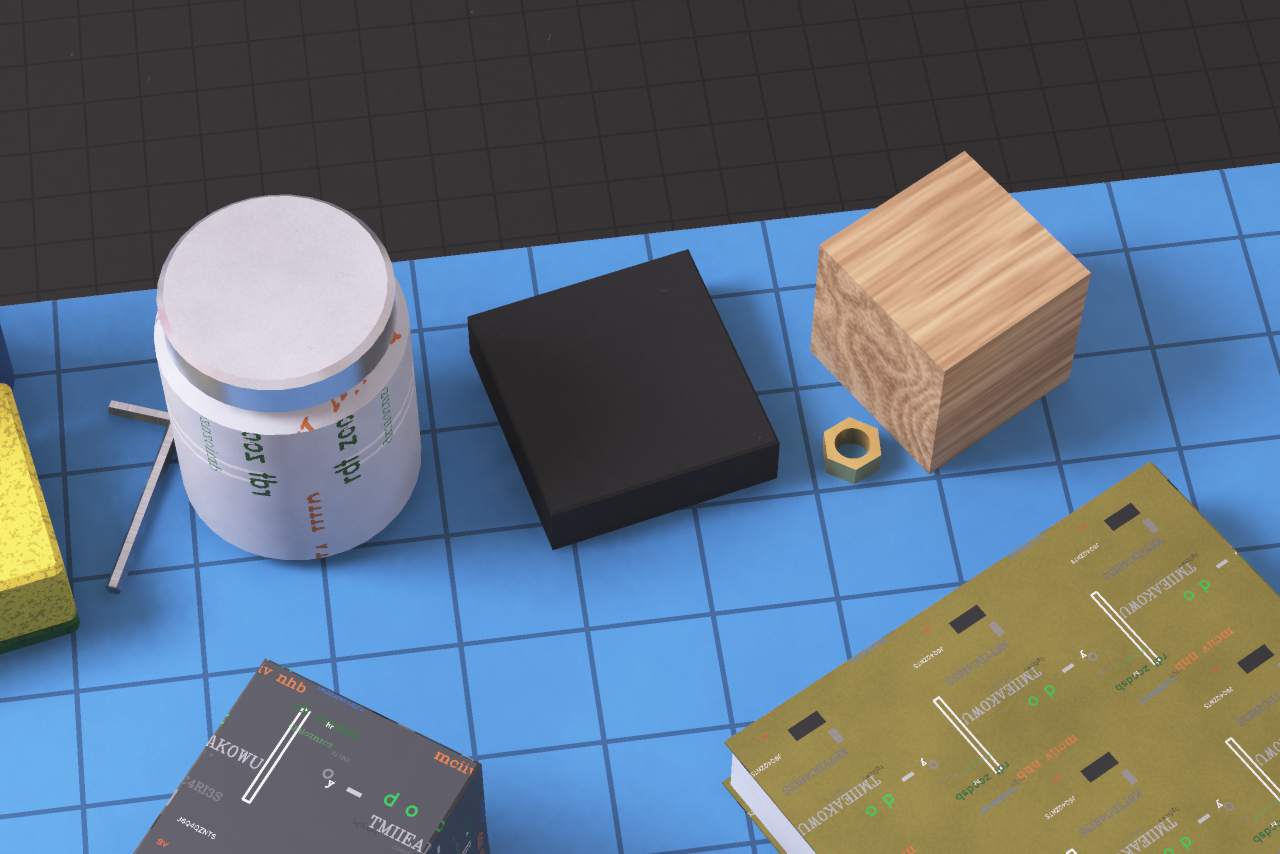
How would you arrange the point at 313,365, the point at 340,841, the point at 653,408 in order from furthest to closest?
the point at 653,408 → the point at 313,365 → the point at 340,841

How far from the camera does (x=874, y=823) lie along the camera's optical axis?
0.894m

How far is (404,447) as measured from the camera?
948 mm

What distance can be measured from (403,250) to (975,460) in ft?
3.575

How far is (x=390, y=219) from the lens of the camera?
2054 mm

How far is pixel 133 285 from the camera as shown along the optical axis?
6.649ft

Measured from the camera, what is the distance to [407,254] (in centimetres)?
204.0

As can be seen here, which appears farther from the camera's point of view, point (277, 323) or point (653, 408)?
point (653, 408)

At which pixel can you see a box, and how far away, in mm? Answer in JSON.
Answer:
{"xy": [622, 398], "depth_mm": 973}

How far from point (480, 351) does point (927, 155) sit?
1132mm

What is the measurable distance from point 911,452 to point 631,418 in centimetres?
8.6

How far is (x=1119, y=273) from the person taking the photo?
3.359ft

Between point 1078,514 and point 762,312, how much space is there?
12.7cm

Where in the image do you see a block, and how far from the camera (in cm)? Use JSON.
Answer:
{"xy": [947, 311], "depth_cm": 94.8}

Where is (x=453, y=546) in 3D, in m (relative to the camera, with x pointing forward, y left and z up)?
(0.970, 0.055, -0.035)

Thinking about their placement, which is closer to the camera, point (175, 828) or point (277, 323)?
point (175, 828)

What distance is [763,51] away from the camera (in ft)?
6.980

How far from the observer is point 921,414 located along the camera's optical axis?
0.966 m

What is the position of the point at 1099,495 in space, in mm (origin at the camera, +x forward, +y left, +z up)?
(950, -132, -20)
